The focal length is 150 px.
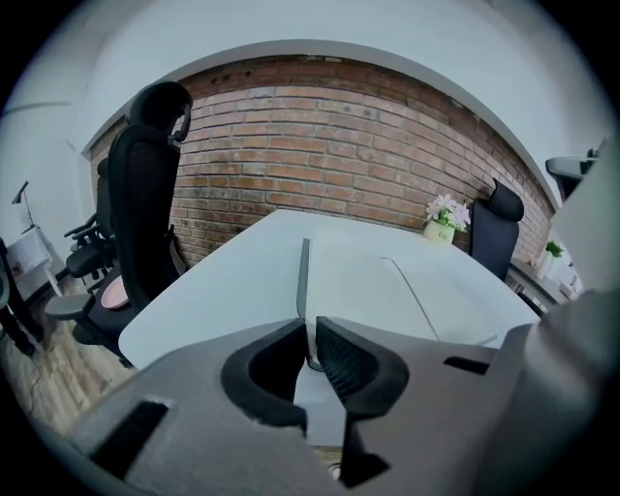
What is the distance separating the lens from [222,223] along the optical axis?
0.695m

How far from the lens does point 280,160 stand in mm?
552

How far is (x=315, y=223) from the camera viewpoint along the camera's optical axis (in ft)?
1.562

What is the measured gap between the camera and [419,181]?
52.8cm

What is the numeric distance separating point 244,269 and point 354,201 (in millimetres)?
540

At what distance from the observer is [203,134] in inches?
19.71

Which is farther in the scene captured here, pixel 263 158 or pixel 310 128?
pixel 263 158

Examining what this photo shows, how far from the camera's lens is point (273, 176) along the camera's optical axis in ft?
1.915

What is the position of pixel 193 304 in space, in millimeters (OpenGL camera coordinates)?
(-140, -67, -141)

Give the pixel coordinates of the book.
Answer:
[388,280]

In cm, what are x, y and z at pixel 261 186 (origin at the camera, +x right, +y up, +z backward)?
(-21.9, 27.9, -60.4)

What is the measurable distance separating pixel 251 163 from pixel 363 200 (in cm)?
51.8

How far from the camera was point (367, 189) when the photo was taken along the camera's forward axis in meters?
0.573

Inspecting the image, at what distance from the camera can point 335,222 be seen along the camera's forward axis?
52.1 centimetres

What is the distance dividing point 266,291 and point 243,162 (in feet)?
2.058

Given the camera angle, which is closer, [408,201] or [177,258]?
[177,258]

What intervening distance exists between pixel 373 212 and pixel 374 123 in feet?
1.248
